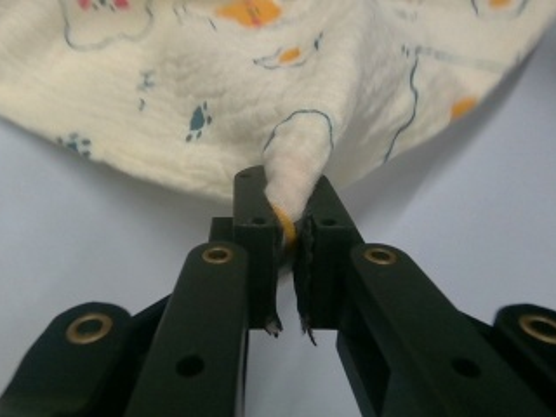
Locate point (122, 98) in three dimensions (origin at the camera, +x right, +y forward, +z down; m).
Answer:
(-0.073, 0.172, -0.052)

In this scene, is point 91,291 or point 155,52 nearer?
point 91,291

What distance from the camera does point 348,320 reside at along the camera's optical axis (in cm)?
8.3

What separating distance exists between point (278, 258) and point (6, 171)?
0.132m

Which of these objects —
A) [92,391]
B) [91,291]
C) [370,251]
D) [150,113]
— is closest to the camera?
[92,391]

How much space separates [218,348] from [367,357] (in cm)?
3.5

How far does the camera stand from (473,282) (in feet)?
0.557

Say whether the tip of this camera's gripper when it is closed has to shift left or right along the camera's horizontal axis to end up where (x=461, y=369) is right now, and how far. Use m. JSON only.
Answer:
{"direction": "right", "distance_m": 0.024}

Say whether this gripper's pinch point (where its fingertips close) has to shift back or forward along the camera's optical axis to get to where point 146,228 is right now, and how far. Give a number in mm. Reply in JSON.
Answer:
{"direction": "forward", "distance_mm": 40}

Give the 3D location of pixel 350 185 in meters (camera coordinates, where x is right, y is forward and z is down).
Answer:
(0.033, 0.180, -0.011)

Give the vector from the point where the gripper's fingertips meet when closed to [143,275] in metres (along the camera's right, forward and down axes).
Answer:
(-0.055, 0.032, 0.024)

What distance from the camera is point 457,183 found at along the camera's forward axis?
0.193m

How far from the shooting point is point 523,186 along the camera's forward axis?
200mm

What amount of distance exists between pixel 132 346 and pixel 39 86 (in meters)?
0.163

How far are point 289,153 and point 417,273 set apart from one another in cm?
4.8

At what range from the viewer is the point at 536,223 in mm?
191

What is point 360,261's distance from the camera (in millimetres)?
78

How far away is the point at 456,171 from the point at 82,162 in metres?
0.179

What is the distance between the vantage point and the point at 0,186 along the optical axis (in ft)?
0.485

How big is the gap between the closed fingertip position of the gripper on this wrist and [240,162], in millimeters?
43

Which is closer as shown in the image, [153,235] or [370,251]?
[370,251]

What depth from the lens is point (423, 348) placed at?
56mm

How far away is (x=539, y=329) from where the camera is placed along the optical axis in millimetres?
66

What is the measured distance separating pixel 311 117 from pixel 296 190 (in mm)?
29

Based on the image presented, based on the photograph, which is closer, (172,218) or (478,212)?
(172,218)

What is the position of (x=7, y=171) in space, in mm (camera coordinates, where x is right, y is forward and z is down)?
(-115, 151, -16)

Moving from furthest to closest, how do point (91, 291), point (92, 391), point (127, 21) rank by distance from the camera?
point (127, 21) → point (91, 291) → point (92, 391)
